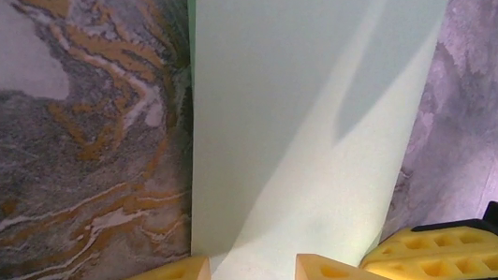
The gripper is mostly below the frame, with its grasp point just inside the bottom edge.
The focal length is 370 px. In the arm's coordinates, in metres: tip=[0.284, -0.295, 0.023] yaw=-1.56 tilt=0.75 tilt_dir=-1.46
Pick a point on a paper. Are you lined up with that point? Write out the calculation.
Paper: at (315, 80)
Spot straight below the gripper: (230, 258)
Gap right in the picture ≈ 0.029 m
Gap up in the picture ≈ 0.045 m
Picture right, in the arm's axes = (cos(yaw), sin(yaw)) = (cos(-1.56), sin(-1.56)) = (0.011, -1.000)
Picture up, in the arm's axes = (-sin(yaw), cos(yaw)) = (1.000, 0.011)
Move = gap right · picture right + gap up · picture up = 0.029 · (0.011, -1.000) + 0.045 · (1.000, 0.011) = (0.045, -0.029) m
New position = tip + move = (0.284, -0.295) + (0.045, -0.029) = (0.329, -0.324) m
Length of the move = √(0.045² + (-0.029)²) = 0.054 m
Lined up (within 0.02 m)? 0.054 ≥ 0.02, so no
